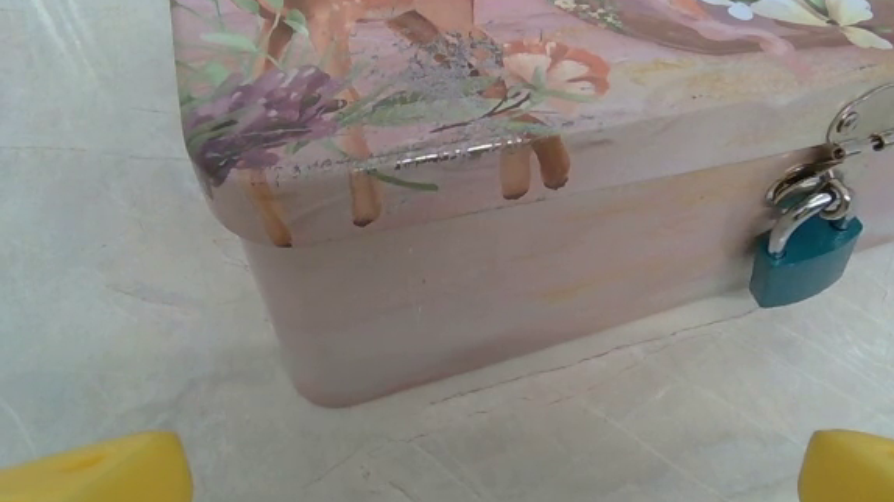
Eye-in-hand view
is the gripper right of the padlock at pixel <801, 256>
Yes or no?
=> No
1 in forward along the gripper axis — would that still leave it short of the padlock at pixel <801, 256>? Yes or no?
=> Yes
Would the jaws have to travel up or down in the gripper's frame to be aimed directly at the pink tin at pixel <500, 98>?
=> Up
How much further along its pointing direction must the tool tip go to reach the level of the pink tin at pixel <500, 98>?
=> 2.8 cm
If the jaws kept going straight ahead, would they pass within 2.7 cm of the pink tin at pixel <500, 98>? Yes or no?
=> No
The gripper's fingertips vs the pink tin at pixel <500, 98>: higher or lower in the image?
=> Lower
